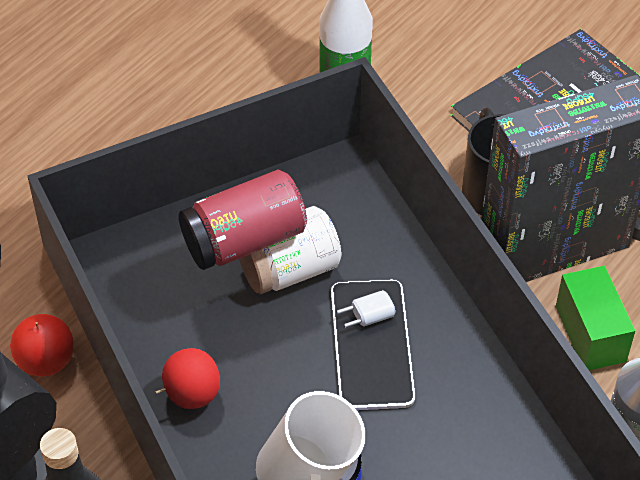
What is the distance between the camera and point <490, 397> in feet? approximately 5.2 ft
Report the depth value at the phone seen at <372, 350>. Answer in feet. approximately 5.3 ft
depth from camera for the block seen at <595, 317>
Answer in feet. approximately 5.2 ft
In this picture, how far from the camera is the plug seen at <370, 309> in feet? approximately 5.3 ft
